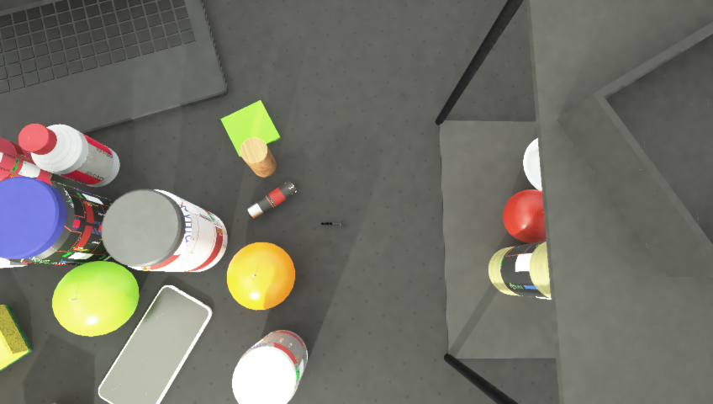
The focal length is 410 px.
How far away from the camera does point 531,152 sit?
54.0 cm

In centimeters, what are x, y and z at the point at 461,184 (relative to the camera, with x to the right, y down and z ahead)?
(13.9, -2.3, 53.9)

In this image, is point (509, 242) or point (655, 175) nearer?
point (655, 175)

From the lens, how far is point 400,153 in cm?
54.9

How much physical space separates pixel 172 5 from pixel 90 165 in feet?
0.83

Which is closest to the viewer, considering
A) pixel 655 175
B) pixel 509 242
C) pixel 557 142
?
pixel 655 175

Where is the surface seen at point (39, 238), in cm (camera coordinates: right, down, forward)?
(-30.4, 3.5, 38.9)

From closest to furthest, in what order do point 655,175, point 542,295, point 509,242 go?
point 655,175
point 542,295
point 509,242

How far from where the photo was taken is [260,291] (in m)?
0.44

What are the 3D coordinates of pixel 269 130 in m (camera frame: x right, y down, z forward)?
(-0.117, -0.096, 0.543)

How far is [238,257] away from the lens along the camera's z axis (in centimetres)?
45.8

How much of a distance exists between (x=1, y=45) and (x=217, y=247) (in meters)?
0.41

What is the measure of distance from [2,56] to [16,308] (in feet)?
1.08

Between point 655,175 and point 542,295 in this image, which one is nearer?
point 655,175

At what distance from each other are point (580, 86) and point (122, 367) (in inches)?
21.66

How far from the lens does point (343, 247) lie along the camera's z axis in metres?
0.52

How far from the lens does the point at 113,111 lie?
533mm

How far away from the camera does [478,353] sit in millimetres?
501

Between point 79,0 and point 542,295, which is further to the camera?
point 79,0

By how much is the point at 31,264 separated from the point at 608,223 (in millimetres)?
621

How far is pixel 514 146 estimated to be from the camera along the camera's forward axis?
551 millimetres

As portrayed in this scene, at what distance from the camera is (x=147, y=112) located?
534 millimetres

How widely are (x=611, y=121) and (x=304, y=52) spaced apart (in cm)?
43.5
